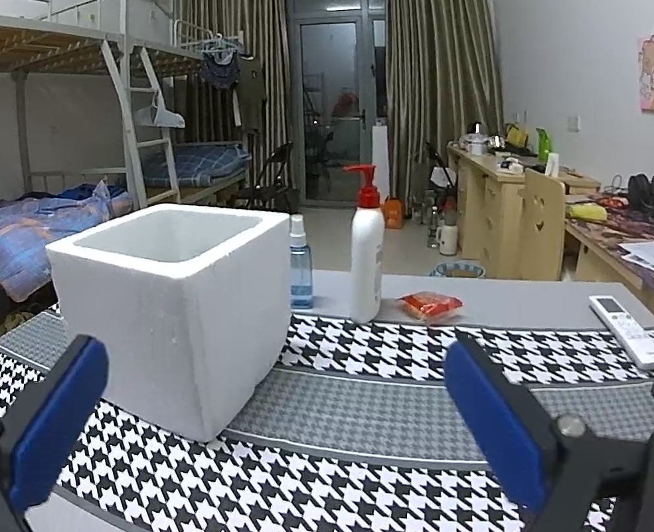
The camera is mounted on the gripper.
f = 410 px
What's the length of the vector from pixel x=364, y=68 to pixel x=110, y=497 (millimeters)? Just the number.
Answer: 4063
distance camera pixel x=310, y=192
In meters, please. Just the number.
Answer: 4.19
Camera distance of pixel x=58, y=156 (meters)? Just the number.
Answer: 2.41
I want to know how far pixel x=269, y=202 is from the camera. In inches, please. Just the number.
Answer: 136
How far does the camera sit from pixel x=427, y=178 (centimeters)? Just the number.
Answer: 335
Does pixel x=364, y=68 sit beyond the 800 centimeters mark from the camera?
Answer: no
